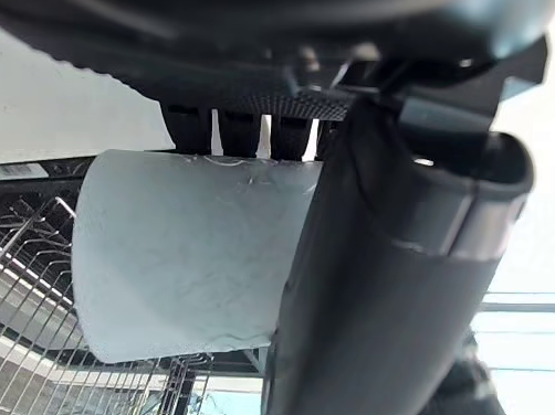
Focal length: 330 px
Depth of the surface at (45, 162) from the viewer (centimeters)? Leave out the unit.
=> 31.8
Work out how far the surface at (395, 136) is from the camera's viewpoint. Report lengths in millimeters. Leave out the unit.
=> 48
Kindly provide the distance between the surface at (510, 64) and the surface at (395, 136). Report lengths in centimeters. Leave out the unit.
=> 2.4
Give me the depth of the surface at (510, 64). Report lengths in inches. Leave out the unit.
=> 2.0
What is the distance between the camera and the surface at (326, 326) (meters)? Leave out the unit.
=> 0.058
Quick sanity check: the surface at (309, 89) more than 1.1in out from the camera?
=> yes
